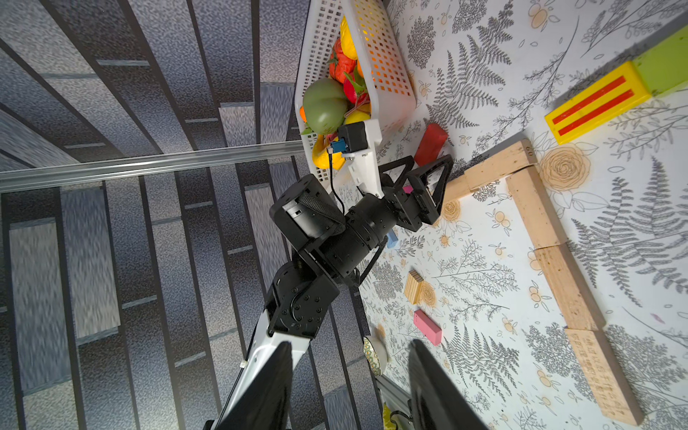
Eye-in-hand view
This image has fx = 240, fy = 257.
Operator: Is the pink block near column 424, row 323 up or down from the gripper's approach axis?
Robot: Down.
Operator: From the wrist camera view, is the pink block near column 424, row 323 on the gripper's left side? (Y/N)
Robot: N.
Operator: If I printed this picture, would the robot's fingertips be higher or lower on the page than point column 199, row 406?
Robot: Higher.
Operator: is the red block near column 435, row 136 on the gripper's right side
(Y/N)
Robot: Y.
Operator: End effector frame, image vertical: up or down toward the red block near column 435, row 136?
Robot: Up.
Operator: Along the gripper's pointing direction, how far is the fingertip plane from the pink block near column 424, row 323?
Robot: About 26.1 cm.
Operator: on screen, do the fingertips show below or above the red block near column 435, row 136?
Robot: Below.
